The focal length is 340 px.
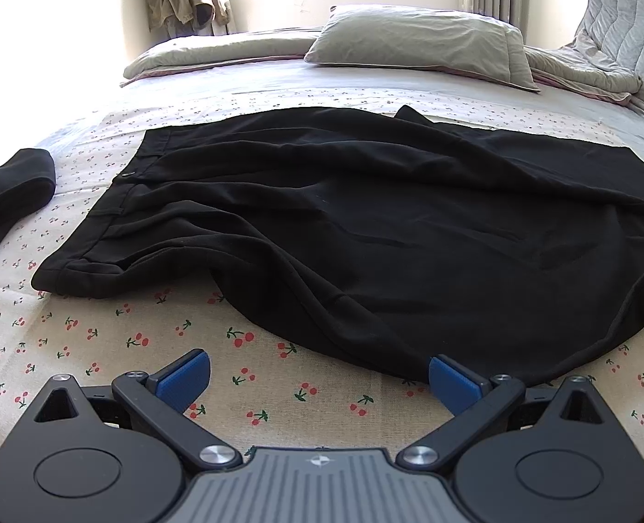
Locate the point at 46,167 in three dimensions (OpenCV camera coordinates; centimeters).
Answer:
(-46.5, -16.5, 42.8)

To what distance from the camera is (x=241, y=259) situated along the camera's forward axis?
20.2cm

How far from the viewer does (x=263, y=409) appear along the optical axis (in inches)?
6.93

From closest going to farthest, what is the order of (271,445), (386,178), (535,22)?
(271,445) < (386,178) < (535,22)

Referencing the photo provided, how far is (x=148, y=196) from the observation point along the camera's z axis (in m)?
0.307

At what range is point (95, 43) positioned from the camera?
132.6 cm

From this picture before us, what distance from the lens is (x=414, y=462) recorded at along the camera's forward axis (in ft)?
0.186

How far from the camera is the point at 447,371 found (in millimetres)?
118

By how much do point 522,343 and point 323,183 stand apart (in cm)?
22.4

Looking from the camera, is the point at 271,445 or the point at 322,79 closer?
the point at 271,445

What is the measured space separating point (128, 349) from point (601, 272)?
386 mm

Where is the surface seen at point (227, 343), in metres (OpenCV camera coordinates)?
(-0.061, 0.052, 0.210)

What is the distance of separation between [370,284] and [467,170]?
185mm

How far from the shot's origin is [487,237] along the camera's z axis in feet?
0.871

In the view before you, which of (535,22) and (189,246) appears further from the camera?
(535,22)

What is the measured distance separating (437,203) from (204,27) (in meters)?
2.393

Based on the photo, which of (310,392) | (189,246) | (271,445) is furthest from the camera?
(189,246)

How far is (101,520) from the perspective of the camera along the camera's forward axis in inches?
1.34

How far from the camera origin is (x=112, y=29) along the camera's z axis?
143.0cm

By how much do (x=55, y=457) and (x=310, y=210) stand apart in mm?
247

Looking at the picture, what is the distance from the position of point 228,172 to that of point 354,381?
0.264m

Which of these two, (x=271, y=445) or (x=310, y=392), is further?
(x=310, y=392)

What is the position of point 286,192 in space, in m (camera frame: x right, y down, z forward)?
(-0.030, -0.058, 0.285)
